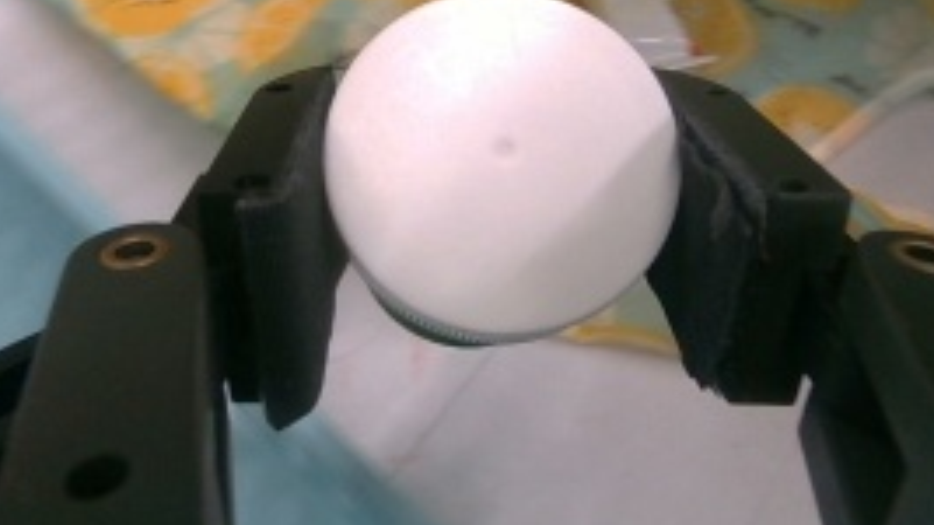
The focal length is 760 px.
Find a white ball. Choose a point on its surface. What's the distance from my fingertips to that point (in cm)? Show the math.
Where the fingertips would meet: at (470, 170), depth: about 10.8 cm
White ball: at (501, 162), depth: about 7.7 cm
Forward = object depth - fingertip depth = 7.7 - 10.8 = -3.1 cm
Right of the fingertips: about 0.2 cm
Down from the fingertips: about 0.1 cm
Straight-line distance = sqrt(forward^2 + right^2 + down^2) = sqrt((-3.1)^2 + 0.2^2 + 0.1^2) = 3.1 cm
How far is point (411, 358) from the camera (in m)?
0.235
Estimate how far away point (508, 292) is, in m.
0.076
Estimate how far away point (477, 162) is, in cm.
7.7
